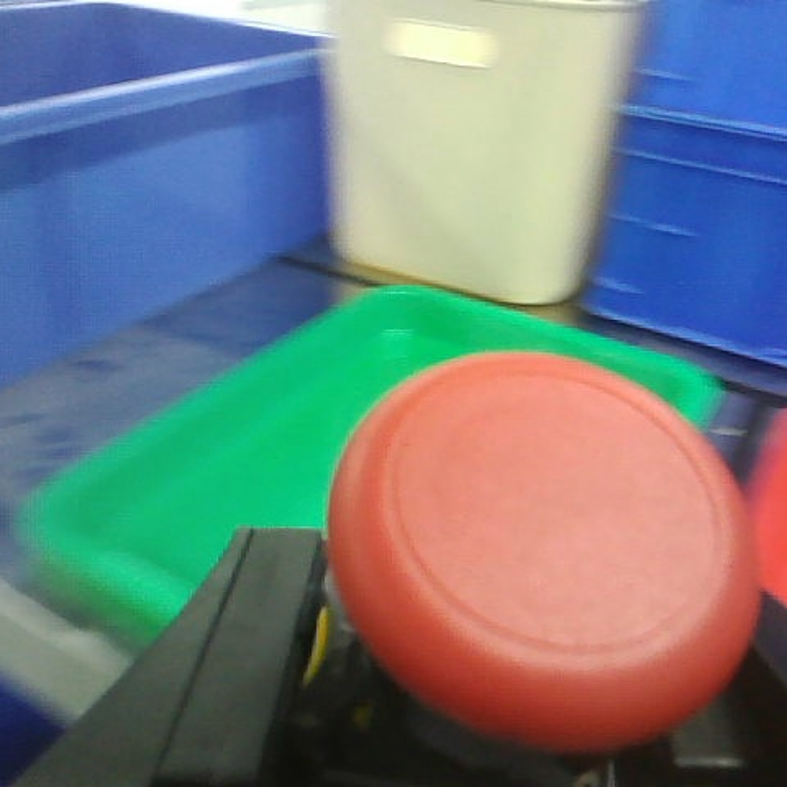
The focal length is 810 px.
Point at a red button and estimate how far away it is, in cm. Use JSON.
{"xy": [541, 550], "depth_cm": 7.9}
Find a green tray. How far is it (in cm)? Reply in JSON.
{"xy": [128, 528], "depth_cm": 39.5}
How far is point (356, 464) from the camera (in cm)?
8.7
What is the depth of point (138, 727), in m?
0.074
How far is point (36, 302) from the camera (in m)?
0.519
